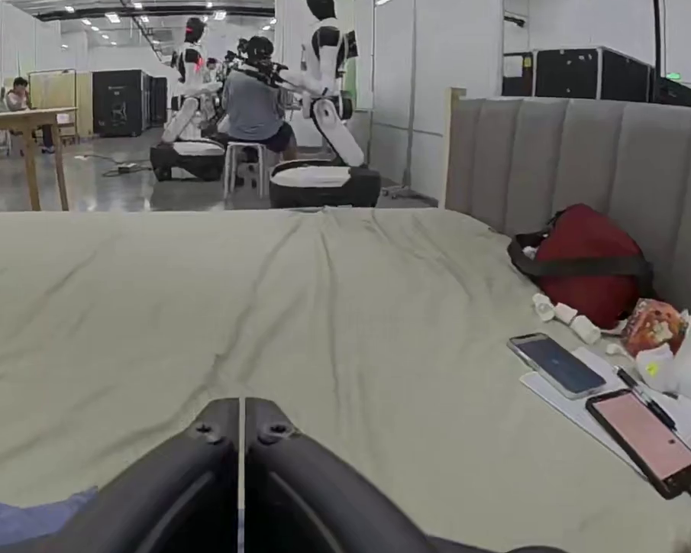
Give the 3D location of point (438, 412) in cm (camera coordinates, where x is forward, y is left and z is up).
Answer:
(45.1, -10.3, -14.5)

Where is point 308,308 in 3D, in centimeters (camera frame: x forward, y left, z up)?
(64.9, 5.5, -4.8)

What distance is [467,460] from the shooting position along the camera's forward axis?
0.386 m

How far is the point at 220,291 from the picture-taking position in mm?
668

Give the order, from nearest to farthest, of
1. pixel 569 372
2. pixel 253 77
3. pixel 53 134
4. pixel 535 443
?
pixel 535 443
pixel 569 372
pixel 53 134
pixel 253 77

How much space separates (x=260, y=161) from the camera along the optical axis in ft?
10.253

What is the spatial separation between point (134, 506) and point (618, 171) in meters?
0.873

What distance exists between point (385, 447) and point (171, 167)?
3770 millimetres

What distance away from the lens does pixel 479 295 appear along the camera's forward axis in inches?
29.13

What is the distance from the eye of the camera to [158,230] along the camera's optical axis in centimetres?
94.7

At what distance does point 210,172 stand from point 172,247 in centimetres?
313.8

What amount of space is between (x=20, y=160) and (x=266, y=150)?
4430 mm

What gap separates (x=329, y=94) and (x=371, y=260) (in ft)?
6.329

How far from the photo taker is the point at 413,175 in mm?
3561

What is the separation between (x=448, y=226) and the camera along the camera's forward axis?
1.114m

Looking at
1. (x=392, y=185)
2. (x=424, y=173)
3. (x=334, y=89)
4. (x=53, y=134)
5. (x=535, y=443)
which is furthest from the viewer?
(x=392, y=185)

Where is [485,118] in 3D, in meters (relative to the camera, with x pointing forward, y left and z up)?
(1.095, -0.392, 0.407)

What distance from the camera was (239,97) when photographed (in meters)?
2.867

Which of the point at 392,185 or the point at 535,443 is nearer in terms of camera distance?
the point at 535,443

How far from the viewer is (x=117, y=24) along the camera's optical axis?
6150 mm

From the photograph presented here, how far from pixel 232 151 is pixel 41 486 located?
10.374ft

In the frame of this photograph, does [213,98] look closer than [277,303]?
No

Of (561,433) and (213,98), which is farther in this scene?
(213,98)
